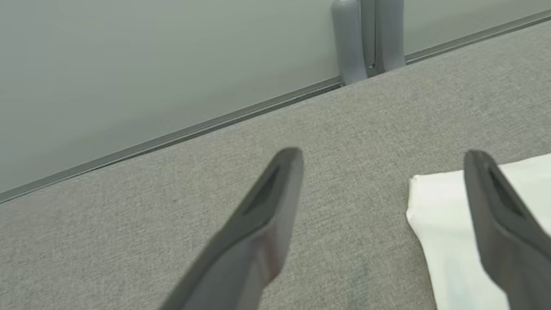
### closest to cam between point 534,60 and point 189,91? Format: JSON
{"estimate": "point 534,60"}

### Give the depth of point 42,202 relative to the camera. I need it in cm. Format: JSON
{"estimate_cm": 30.8}

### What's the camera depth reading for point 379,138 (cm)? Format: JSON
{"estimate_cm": 26.9}

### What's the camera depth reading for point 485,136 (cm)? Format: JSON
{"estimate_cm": 24.9}

